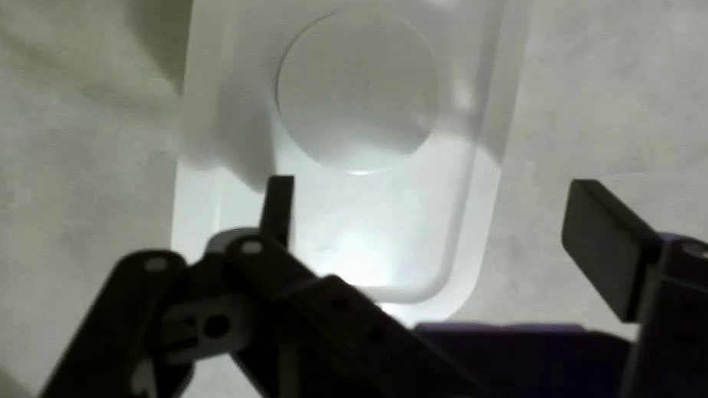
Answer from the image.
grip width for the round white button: 0.053m
